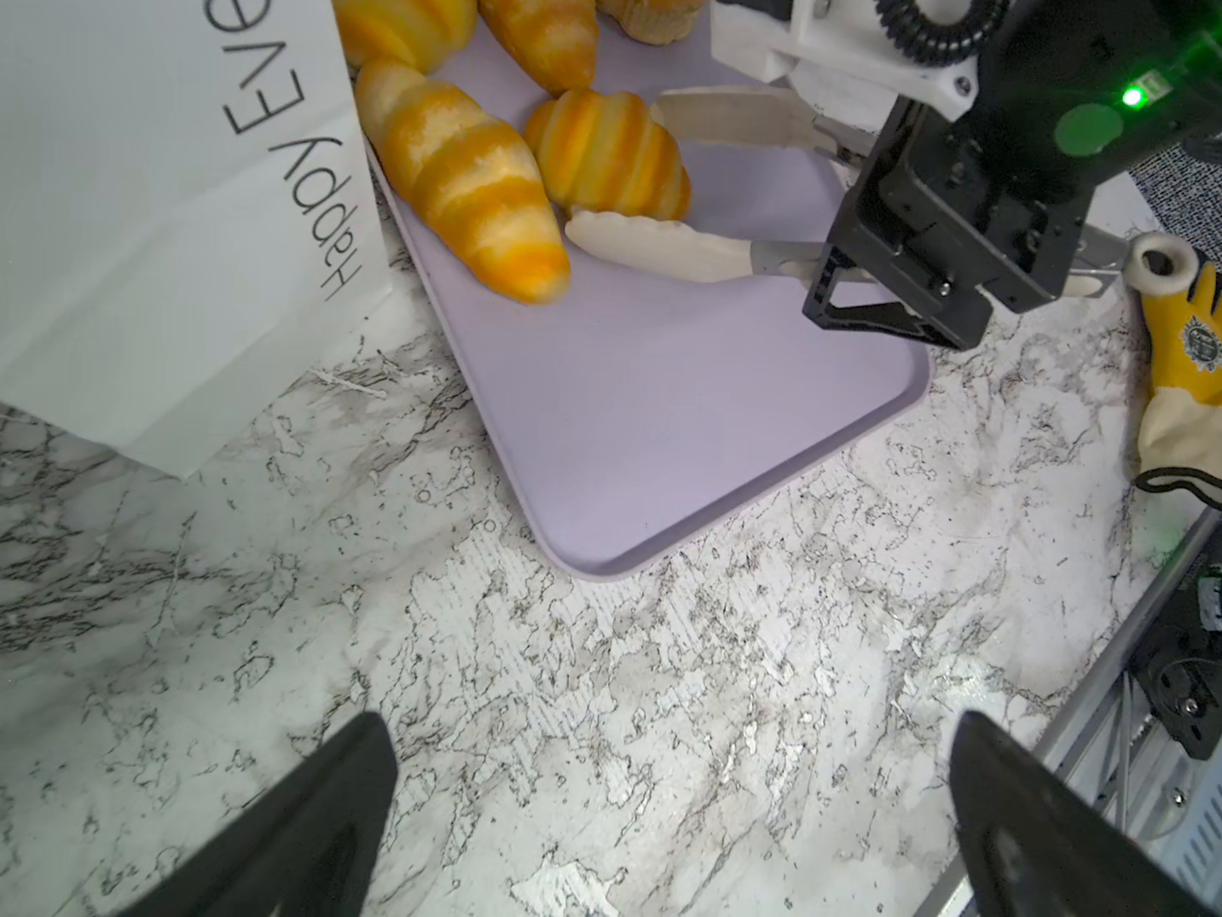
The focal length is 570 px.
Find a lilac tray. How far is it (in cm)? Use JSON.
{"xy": [666, 425], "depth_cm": 29.8}
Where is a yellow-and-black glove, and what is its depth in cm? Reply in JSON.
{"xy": [1193, 372], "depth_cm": 43.3}
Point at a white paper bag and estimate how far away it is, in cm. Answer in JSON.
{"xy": [46, 116], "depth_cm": 10.6}
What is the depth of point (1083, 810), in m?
0.072
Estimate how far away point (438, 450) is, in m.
0.259
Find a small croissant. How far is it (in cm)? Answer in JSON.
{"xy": [609, 150], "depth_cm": 27.9}
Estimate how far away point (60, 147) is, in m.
0.111
